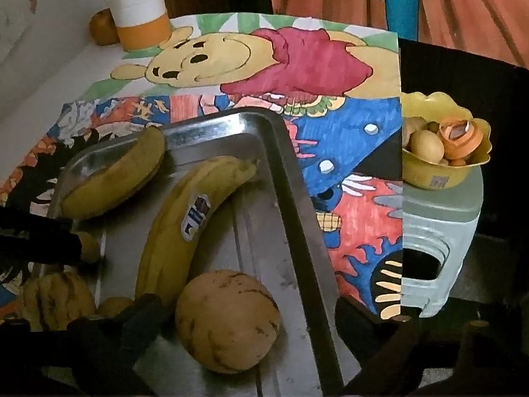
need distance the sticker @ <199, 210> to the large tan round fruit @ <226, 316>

8.7 centimetres.

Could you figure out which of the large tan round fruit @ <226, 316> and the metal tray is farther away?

The metal tray.

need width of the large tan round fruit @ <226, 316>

5.1 centimetres.

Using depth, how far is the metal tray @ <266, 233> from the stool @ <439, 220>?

47.7 centimetres.

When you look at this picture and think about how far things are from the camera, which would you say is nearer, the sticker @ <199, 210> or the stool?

The sticker.

